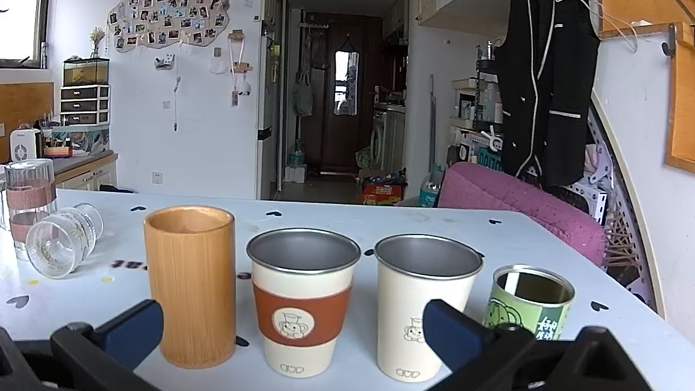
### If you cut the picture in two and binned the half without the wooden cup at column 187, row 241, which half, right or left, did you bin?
right

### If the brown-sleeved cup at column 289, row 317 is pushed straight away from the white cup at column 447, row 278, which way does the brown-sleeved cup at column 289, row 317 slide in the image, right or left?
left

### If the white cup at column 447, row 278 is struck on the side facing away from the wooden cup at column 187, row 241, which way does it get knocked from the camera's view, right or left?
left

